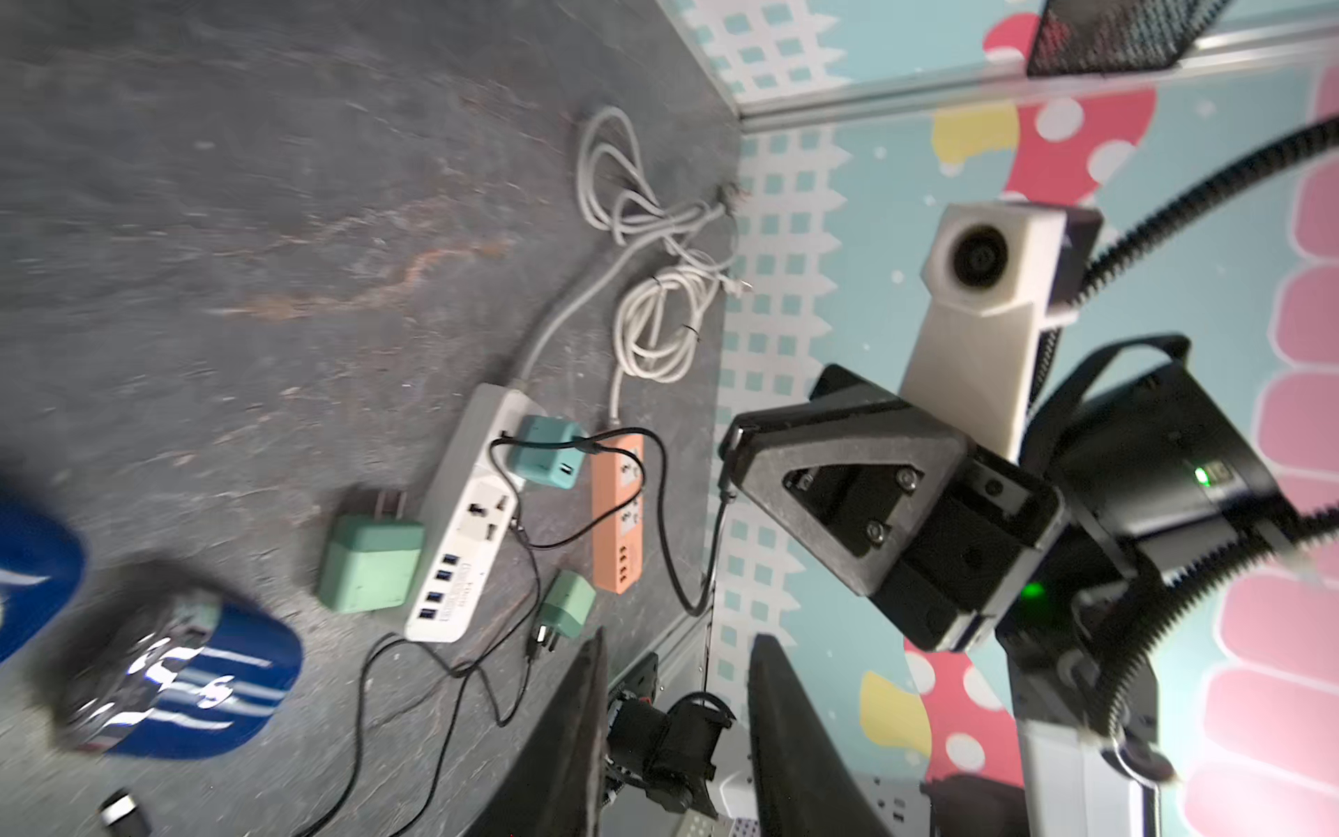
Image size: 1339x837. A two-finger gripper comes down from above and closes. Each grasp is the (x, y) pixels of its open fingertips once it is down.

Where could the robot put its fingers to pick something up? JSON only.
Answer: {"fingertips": [[533, 522], [594, 425]]}

